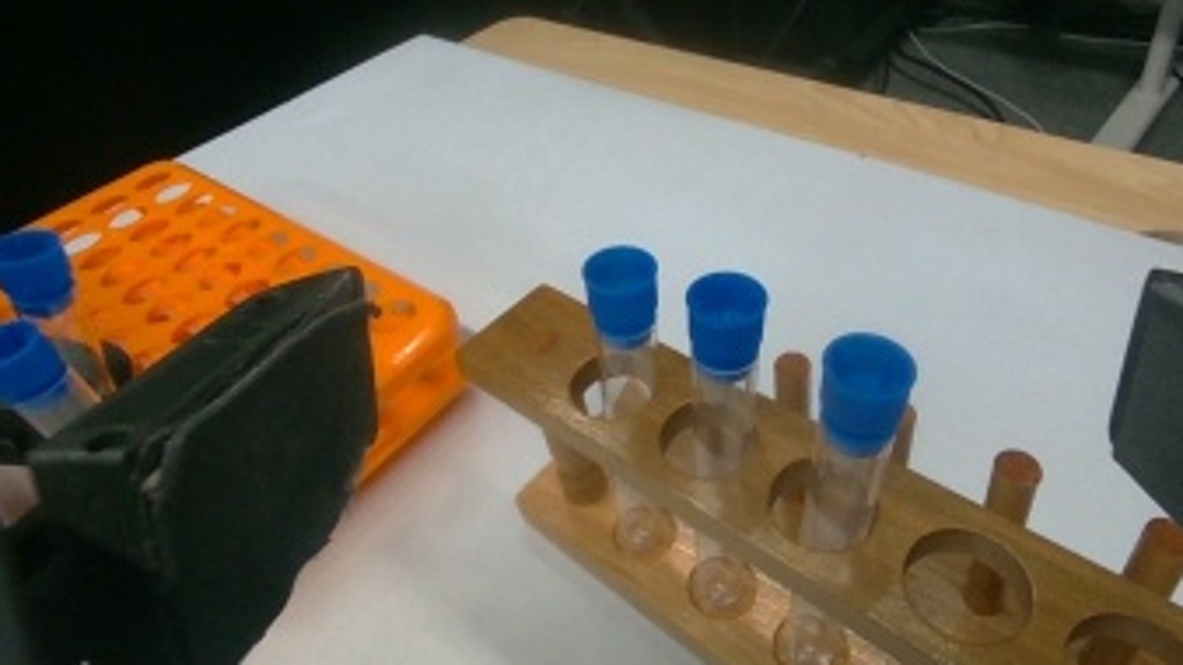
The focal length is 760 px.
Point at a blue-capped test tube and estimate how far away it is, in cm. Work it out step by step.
Pixel: (29, 264)
Opposite edges: (14, 233), (91, 387)
Size in pixels = sqrt((91 - 14)**2 + (387 - 233)**2) = 172 px
True size ~ 4.6 cm
Distance = focal length * true size / size in pixels = 760 * 4.6 / 172 = 20.3 cm
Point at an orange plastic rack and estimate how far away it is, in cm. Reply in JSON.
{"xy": [176, 246], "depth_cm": 34.1}
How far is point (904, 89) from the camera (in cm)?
174.6
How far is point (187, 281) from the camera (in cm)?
31.4
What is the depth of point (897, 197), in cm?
37.8
